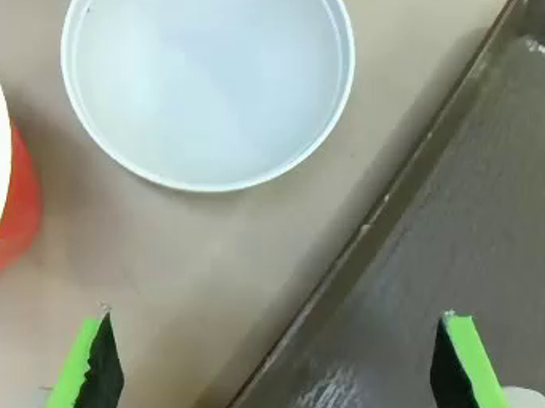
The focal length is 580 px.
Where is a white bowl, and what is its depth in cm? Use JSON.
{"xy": [209, 59], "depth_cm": 26.2}
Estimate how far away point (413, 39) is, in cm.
27.9
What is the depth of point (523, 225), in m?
0.267
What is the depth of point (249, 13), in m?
0.261
